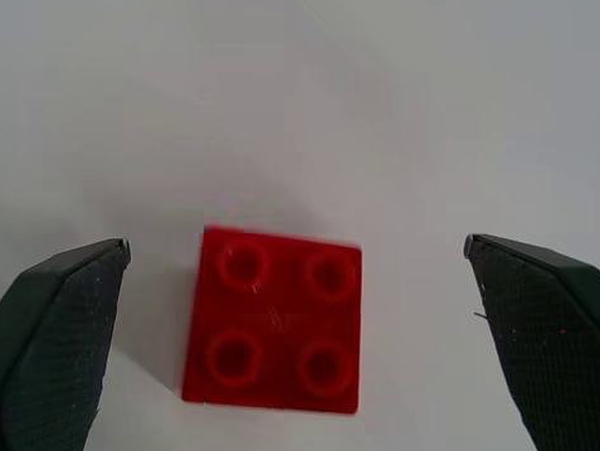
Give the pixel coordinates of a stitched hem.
This photo doesn't show any stitched hem.
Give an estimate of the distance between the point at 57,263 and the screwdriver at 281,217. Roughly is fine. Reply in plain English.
No screwdriver in view, so I can't say.
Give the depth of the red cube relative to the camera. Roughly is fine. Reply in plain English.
The red cube sits about 10cm away.
